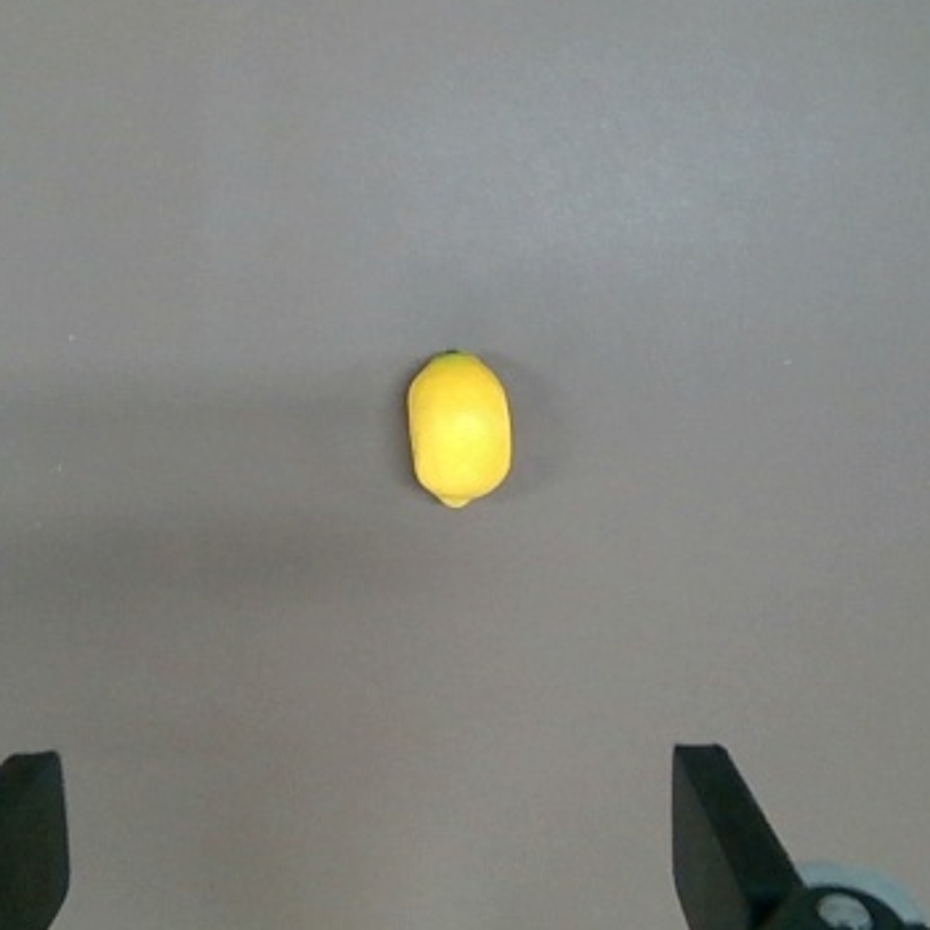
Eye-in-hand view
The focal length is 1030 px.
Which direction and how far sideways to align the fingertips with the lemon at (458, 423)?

right by 2.7 cm

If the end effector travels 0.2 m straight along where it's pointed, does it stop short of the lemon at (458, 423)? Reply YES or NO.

YES

